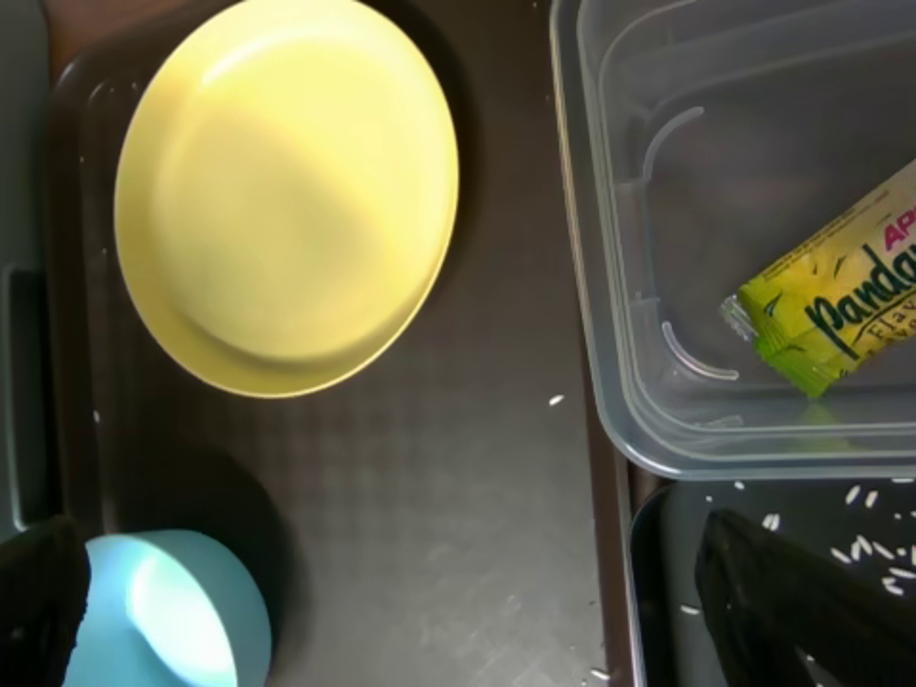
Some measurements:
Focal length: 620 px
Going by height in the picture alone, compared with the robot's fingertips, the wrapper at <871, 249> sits higher.
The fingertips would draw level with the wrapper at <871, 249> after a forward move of 0.119 meters.
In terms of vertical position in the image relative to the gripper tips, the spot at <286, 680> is further down.
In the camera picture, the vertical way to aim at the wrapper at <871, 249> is up.
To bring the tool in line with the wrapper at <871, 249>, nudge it right.
